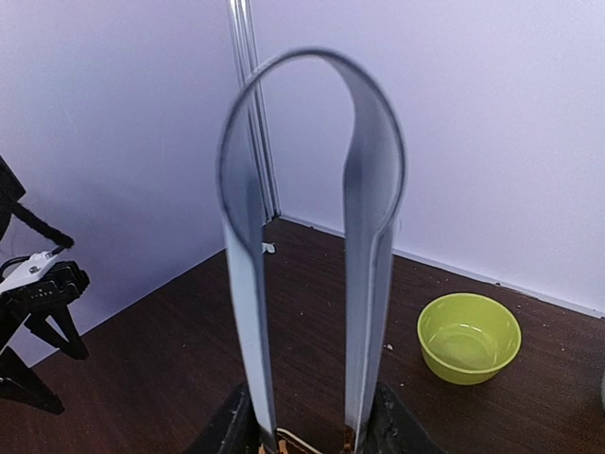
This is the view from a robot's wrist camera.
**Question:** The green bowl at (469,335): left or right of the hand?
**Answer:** right

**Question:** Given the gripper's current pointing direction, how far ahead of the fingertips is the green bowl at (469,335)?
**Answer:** approx. 7.2 in

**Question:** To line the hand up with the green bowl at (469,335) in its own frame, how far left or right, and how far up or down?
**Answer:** right: 7.3 in and down: 6.3 in

